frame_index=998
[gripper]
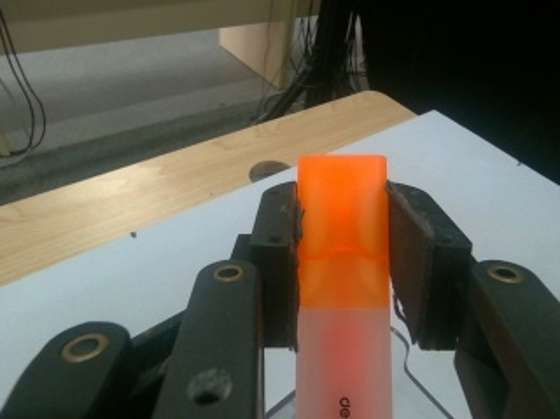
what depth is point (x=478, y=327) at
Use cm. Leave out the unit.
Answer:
7
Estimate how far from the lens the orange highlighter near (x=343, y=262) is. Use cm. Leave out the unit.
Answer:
10
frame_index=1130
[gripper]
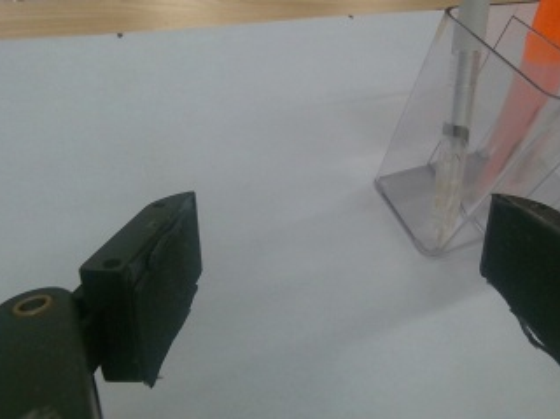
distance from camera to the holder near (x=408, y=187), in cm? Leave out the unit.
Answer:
22
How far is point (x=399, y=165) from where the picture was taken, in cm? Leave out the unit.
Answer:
20
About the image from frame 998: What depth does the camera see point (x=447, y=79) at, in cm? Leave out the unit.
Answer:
109
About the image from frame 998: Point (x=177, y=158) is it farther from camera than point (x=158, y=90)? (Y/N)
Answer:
N
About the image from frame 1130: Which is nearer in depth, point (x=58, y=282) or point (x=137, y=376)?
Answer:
point (x=137, y=376)
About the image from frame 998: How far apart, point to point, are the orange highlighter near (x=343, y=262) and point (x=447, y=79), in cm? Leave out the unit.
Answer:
117
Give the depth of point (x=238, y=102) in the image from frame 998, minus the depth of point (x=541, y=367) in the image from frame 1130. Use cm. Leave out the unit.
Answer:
155
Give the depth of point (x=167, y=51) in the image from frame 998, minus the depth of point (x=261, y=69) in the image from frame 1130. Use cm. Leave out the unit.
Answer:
172
